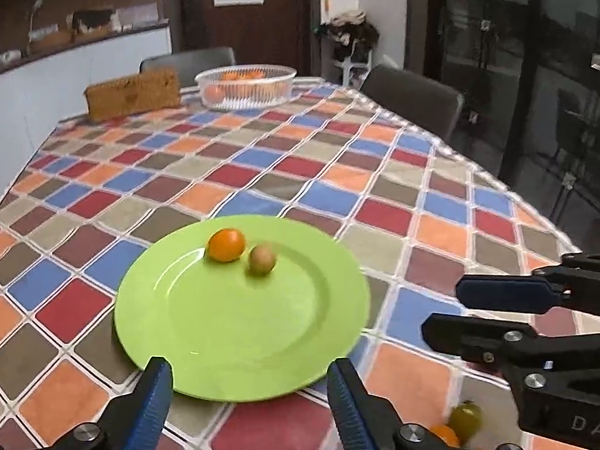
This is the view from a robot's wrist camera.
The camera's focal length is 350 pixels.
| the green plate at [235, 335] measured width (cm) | 21.4 |
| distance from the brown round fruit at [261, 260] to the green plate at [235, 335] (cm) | 7.9 |
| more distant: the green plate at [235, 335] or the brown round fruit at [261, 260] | brown round fruit |
